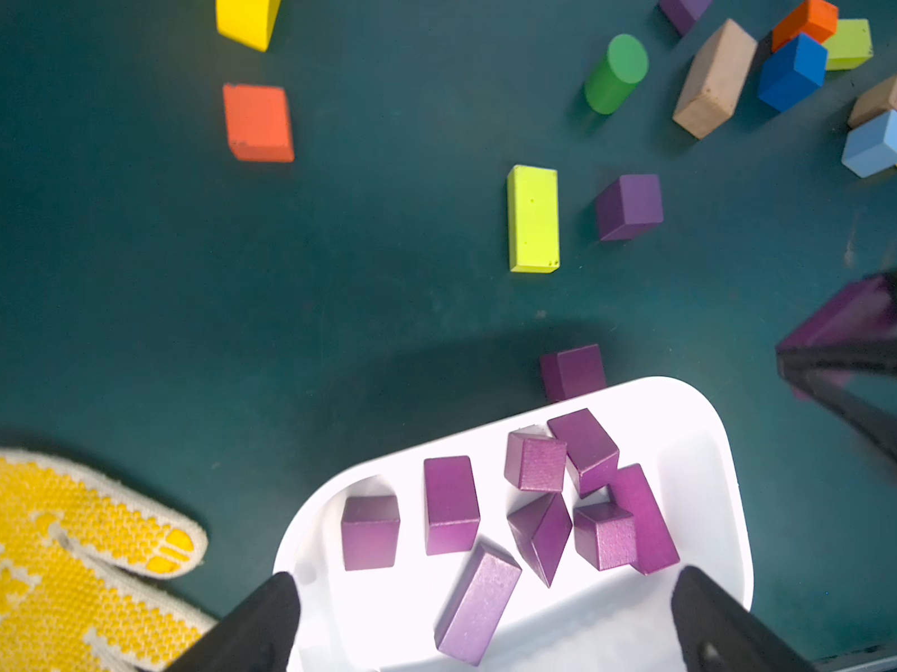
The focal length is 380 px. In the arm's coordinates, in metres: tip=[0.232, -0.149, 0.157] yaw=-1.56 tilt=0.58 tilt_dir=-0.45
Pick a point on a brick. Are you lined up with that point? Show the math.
Brick: at (452, 523)
Where the gripper would land: (421, 462)
Gap right in the picture ~ 0.015 m
Gap up in the picture ~ -0.028 m
Picture right, in the arm's axes = (cos(yaw), sin(yaw)) = (cos(-1.56), sin(-1.56)) = (0.011, -1.000)
Picture up, in the arm's axes = (-sin(yaw), cos(yaw)) = (1.000, 0.011)
Move = gap right * picture right + gap up * picture up = 0.015 * (0.011, -1.000) + (-0.028) * (1.000, 0.011) = (-0.028, -0.015) m
New position = tip + move = (0.232, -0.149) + (-0.028, -0.015) = (0.204, -0.164) m
Length of the move = sqrt((-0.028)**2 + (-0.015)**2) = 0.032 m
Lined up (within 0.02 m)? 0.032 >= 0.02, so no
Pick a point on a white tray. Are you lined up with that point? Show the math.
White tray: at (597, 621)
Where the gripper would land: (421, 462)
Gap right in the picture ~ 0.118 m
Gap up in the picture ~ -0.105 m
Picture right, in the arm's axes = (cos(yaw), sin(yaw)) = (cos(-1.56), sin(-1.56)) = (0.011, -1.000)
Picture up, in the arm's axes = (-sin(yaw), cos(yaw)) = (1.000, 0.011)
Move = gap right * picture right + gap up * picture up = 0.118 * (0.011, -1.000) + (-0.105) * (1.000, 0.011) = (-0.104, -0.119) m
New position = tip + move = (0.232, -0.149) + (-0.104, -0.119) = (0.128, -0.268) m
Length of the move = sqrt((-0.104)**2 + (-0.119)**2) = 0.158 m
Lined up (within 0.02 m)? 0.158 >= 0.02, so no
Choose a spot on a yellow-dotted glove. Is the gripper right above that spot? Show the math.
Yellow-dotted glove: at (48, 612)
Where the gripper would land: (421, 462)
Gap right in the picture ~ -0.181 m
Gap up in the picture ~ -0.058 m
Picture right, in the arm's axes = (cos(yaw), sin(yaw)) = (cos(-1.56), sin(-1.56)) = (0.011, -1.000)
Picture up, in the arm's axes = (-sin(yaw), cos(yaw)) = (1.000, 0.011)
Move = gap right * picture right + gap up * picture up = -0.181 * (0.011, -1.000) + (-0.058) * (1.000, 0.011) = (-0.060, 0.180) m
New position = tip + move = (0.232, -0.149) + (-0.060, 0.180) = (0.172, 0.031) m
Length of the move = sqrt((-0.060)**2 + 0.180**2) = 0.190 m
Lined up (within 0.02 m)? 0.190 >= 0.02, so no
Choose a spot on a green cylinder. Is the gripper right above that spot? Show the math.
Green cylinder: at (620, 71)
Where the gripper would land: (421, 462)
Gap right in the picture ~ 0.121 m
Gap up in the picture ~ 0.230 m
Picture right, in the arm's axes = (cos(yaw), sin(yaw)) = (cos(-1.56), sin(-1.56)) = (0.011, -1.000)
Picture up, in the arm's axes = (-sin(yaw), cos(yaw)) = (1.000, 0.011)
Move = gap right * picture right + gap up * picture up = 0.121 * (0.011, -1.000) + 0.230 * (1.000, 0.011) = (0.231, -0.118) m
New position = tip + move = (0.232, -0.149) + (0.231, -0.118) = (0.463, -0.267) m
Length of the move = sqrt(0.231**2 + (-0.118)**2) = 0.259 m
Lined up (within 0.02 m)? 0.259 >= 0.02, so no
